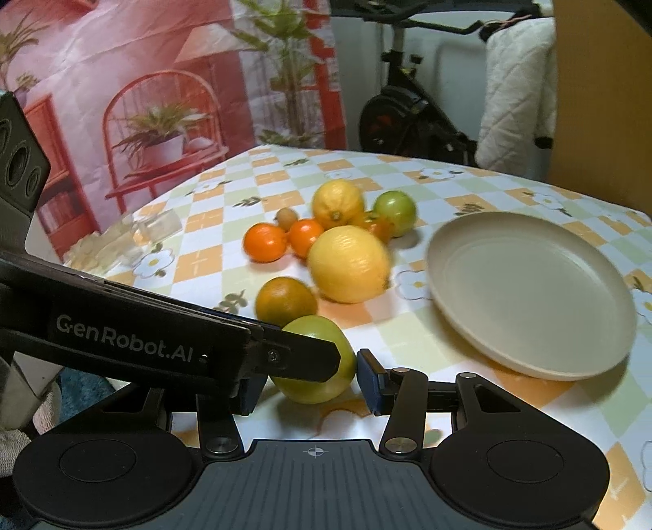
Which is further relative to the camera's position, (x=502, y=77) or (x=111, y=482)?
(x=502, y=77)

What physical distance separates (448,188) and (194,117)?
0.872 meters

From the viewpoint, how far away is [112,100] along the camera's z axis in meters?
0.674

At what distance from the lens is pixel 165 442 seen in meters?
0.054

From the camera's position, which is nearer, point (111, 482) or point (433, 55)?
point (111, 482)

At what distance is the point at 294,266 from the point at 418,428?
0.229 metres

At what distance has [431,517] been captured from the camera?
0.037 metres

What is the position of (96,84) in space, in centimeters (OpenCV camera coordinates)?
(-68.1, -63.2, 60.9)

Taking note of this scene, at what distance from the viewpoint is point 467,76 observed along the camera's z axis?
3.266 feet

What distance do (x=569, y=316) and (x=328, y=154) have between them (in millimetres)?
507

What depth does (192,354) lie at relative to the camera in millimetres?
75

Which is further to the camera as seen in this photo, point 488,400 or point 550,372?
point 550,372

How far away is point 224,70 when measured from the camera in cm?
81.1

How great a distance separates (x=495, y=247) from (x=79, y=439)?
312 millimetres

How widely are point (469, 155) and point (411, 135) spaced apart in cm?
32.7

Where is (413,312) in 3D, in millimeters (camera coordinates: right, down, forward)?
(74, 19, 219)

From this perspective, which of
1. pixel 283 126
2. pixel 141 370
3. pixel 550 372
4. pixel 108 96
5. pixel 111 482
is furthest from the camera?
pixel 283 126

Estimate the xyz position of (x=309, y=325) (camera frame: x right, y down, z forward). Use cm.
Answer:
(-0.2, 1.7, 13.6)

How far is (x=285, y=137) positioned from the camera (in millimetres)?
1056

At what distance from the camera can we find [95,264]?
1.108 feet

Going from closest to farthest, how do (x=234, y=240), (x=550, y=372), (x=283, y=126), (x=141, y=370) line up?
(x=141, y=370), (x=550, y=372), (x=234, y=240), (x=283, y=126)

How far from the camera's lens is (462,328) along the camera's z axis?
166 millimetres

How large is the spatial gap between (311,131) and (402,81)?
0.464 m
